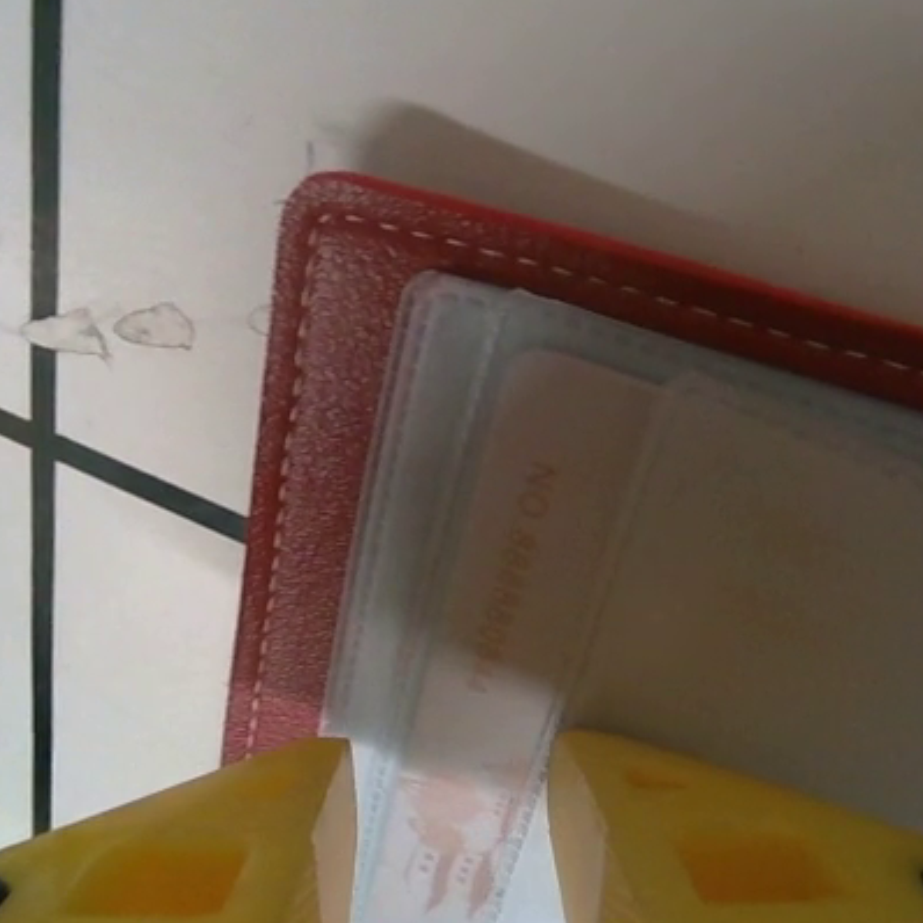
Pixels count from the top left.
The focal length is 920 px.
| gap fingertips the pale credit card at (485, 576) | 0.02 m |
